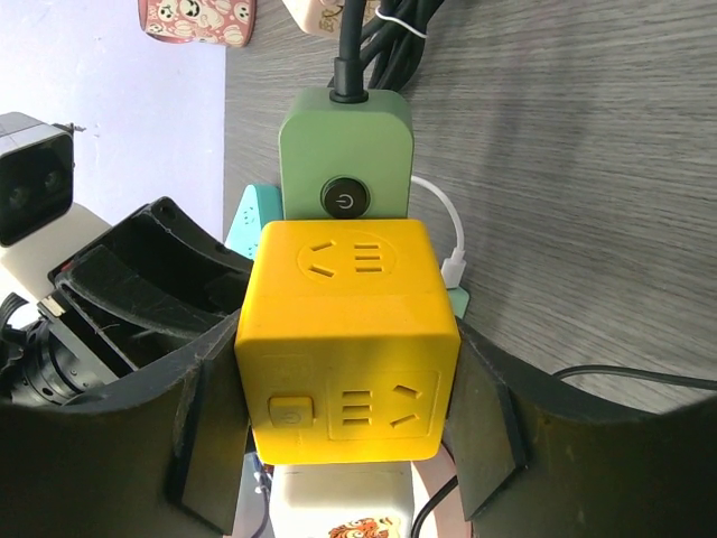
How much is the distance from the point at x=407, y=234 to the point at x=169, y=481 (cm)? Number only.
9.7

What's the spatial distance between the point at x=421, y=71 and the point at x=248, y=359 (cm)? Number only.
23.2

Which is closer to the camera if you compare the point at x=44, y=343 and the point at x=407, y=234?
point at x=407, y=234

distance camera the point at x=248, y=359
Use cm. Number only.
11.1

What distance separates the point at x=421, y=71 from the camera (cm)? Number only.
27.6

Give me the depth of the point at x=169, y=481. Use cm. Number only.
8.4

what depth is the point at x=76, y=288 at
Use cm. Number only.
16.7

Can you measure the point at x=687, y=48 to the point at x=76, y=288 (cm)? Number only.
24.2

